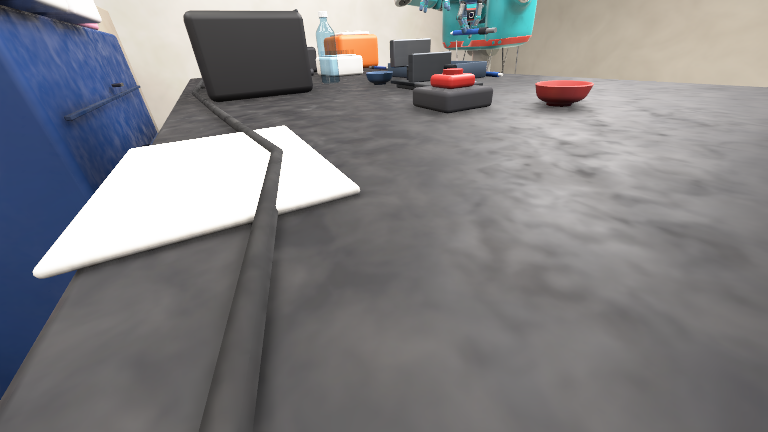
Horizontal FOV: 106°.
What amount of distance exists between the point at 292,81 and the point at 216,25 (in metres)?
0.203

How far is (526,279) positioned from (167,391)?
0.521 ft

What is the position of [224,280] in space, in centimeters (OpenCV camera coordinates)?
(-8.6, 3.5, 15.7)

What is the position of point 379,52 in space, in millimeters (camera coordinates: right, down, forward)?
(-57, -2072, 3691)

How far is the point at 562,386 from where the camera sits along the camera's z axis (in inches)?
3.97

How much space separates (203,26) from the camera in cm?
68.0

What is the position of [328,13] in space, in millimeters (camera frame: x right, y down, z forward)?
(-618, -2254, 3243)

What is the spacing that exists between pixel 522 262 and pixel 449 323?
6.1 cm

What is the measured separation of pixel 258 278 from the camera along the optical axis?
140 millimetres

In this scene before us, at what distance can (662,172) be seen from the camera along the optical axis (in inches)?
9.91

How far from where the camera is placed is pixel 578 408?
95mm

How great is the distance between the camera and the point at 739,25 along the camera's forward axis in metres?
2.398

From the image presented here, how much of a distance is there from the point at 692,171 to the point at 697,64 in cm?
379.3

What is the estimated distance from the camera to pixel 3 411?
0.103m

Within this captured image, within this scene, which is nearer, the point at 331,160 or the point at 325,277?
the point at 325,277

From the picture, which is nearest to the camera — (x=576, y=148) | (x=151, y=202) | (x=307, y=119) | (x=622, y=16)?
(x=151, y=202)

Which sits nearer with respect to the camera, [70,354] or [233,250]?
[70,354]

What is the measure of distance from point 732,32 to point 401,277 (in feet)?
13.185

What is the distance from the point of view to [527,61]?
4.054 m

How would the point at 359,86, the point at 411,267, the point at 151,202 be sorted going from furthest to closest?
the point at 359,86, the point at 151,202, the point at 411,267

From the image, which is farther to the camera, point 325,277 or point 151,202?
point 151,202

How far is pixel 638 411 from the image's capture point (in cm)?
9.3

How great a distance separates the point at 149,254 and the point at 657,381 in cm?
25.5
